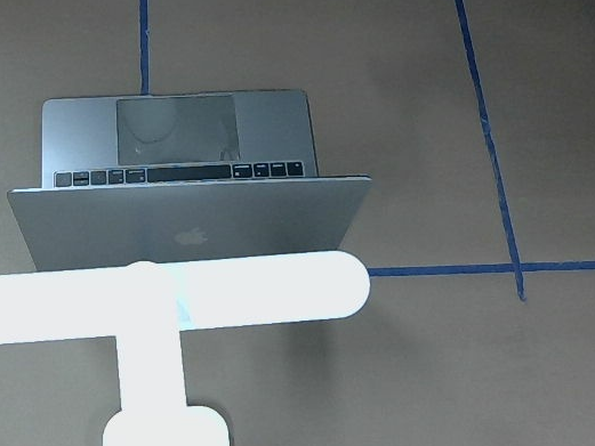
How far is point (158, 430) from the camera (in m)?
0.438
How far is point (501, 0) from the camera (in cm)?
101.1
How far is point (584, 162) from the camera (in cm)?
91.7
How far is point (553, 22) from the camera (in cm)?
100.0
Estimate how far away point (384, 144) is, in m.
0.915
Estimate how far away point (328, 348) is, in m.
0.815
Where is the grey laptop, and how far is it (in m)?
(142, 176), 0.873 m
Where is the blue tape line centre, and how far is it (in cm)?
(144, 25), 96.5 cm
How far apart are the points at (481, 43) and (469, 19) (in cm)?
4.1
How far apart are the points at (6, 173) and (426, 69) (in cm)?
51.6
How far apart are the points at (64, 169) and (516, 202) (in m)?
0.509
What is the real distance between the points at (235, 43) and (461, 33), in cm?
28.3
